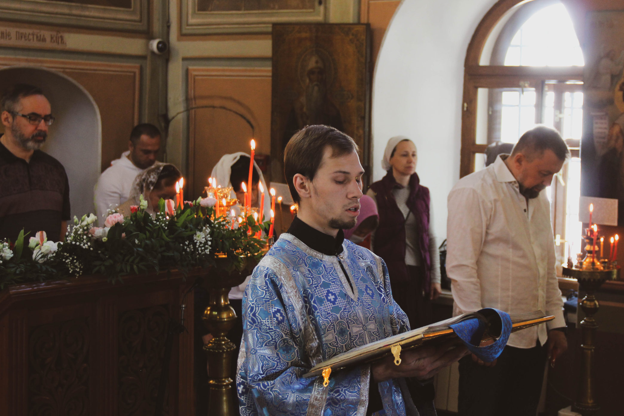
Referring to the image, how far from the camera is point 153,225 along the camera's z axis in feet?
10.8

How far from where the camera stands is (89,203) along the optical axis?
23.8ft

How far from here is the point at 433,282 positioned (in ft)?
17.4

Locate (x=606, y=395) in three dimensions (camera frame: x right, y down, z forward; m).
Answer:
(1.96, 1.25, 4.80)

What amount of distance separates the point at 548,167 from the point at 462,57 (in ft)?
11.1

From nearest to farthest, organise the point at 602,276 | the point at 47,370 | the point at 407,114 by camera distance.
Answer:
the point at 47,370 → the point at 602,276 → the point at 407,114

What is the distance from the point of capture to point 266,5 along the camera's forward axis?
21.6 feet

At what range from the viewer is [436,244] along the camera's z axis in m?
5.39

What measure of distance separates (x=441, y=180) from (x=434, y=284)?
55.7 inches

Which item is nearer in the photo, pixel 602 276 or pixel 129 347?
pixel 129 347

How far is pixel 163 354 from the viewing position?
134 inches

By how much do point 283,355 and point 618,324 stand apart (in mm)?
3678

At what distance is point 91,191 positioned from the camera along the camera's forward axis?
7.14 meters

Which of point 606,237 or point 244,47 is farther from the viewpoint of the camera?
point 244,47

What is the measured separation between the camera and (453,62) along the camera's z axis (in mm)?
6413

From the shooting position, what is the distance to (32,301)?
114 inches

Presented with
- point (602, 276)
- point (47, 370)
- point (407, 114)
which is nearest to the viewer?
point (47, 370)

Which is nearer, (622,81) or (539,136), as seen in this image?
(539,136)

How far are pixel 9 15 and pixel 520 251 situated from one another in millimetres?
5081

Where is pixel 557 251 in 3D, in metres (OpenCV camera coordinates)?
(2.04, 0.36, 5.97)

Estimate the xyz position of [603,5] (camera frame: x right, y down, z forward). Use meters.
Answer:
(1.94, -1.35, 4.74)

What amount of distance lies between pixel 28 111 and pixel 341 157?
2.58m

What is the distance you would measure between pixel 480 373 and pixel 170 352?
4.59 ft
